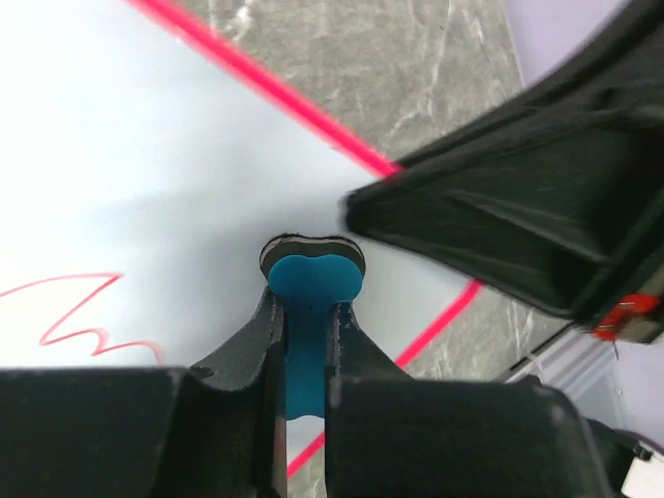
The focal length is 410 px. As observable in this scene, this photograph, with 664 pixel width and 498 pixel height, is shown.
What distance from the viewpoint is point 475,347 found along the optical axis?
1.526ft

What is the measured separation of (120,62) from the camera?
113 mm

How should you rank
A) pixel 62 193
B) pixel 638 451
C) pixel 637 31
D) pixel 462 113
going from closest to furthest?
1. pixel 637 31
2. pixel 62 193
3. pixel 638 451
4. pixel 462 113

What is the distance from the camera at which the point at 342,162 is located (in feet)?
0.438

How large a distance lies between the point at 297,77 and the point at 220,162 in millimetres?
272

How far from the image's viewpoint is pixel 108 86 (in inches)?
4.56

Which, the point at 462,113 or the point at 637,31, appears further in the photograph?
the point at 462,113

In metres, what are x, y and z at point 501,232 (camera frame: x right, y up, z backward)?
(0.054, 0.006, -0.127)

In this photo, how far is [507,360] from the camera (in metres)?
0.492

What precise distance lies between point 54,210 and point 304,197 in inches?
3.25

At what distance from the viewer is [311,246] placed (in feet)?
0.428

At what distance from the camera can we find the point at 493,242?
13.0 centimetres

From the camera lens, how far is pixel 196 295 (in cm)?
15.5

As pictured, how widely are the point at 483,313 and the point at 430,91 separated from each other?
0.261 metres

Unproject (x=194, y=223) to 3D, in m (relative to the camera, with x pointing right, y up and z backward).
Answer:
(-0.047, 0.010, -0.140)

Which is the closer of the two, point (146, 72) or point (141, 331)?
point (146, 72)

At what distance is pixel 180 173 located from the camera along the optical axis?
5.13 inches

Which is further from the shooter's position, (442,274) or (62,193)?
(442,274)

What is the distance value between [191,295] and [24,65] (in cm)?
8.7

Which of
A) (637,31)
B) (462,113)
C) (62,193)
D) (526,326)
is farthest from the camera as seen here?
(526,326)

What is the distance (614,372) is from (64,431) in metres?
0.745

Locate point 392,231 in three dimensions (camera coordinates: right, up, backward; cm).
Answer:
(2.1, 0.7, -13.7)

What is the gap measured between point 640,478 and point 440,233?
1.114 ft
